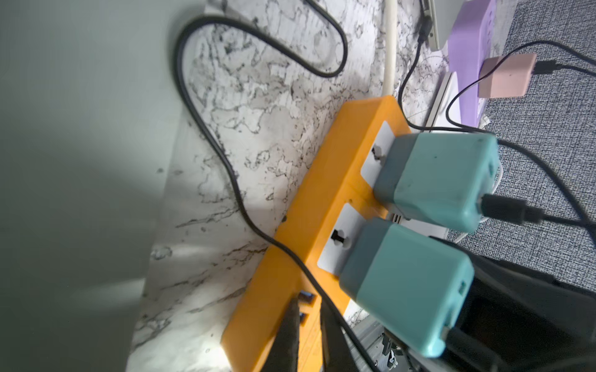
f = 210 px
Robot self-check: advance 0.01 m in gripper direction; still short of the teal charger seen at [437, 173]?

Yep

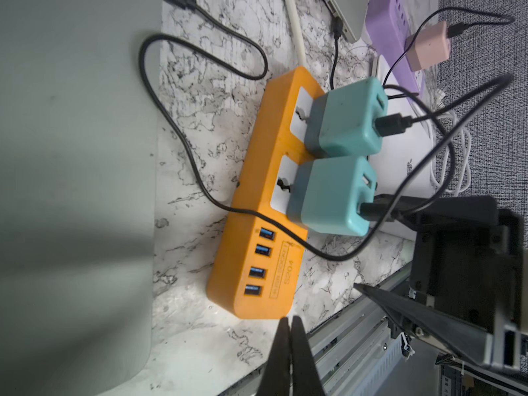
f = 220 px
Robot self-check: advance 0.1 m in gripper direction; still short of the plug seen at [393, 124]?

Nope

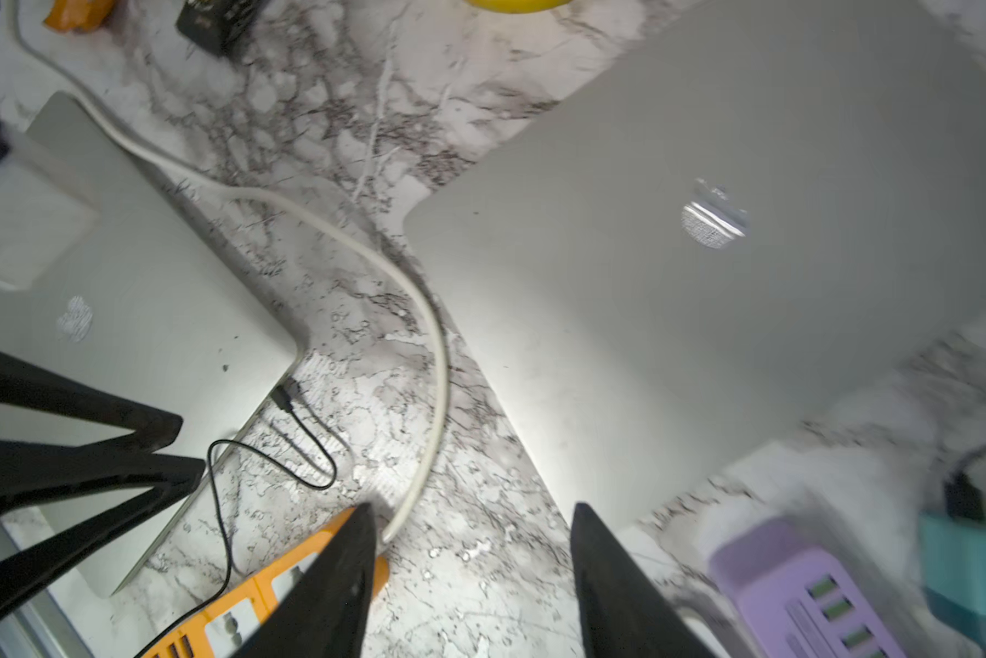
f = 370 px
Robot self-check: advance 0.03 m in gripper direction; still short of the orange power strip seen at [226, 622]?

Yep

